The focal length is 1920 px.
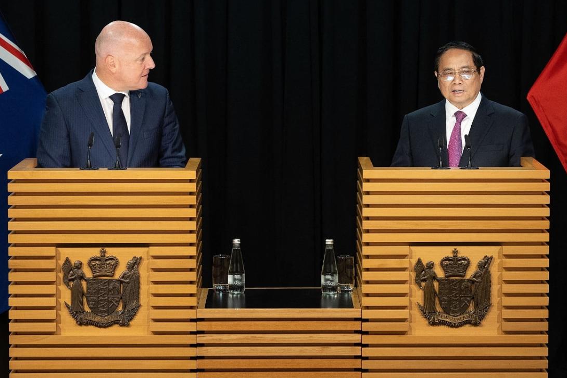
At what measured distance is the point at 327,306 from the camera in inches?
301

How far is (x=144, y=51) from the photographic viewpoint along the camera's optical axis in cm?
821

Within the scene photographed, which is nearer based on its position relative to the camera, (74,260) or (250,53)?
(74,260)

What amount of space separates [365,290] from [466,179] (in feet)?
1.89

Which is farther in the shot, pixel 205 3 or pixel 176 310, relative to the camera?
pixel 205 3

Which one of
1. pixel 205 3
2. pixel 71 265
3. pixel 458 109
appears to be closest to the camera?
pixel 71 265

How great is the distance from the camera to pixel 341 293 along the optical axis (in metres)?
8.06

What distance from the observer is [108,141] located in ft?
26.8

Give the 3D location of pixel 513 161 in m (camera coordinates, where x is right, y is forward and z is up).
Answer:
(1.01, 8.45, 0.12)

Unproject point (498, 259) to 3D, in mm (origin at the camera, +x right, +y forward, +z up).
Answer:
(820, 7349, -269)

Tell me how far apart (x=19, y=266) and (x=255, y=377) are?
1.04 metres

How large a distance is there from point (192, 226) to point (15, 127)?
122 inches

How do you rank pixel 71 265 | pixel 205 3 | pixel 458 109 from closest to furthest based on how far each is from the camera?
pixel 71 265
pixel 458 109
pixel 205 3

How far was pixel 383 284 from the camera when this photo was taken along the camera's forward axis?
739 cm

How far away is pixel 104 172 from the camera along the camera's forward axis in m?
7.25

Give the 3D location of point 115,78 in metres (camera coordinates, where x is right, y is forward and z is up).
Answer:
(-0.72, 8.22, 0.47)

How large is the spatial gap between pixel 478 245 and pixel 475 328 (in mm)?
325

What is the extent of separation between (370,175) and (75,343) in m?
1.29

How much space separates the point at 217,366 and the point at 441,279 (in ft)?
3.08

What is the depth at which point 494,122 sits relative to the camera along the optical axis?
28.4ft

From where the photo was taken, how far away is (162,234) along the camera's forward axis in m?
7.30

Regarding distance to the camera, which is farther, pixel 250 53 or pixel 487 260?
pixel 250 53

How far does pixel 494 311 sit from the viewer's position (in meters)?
7.39
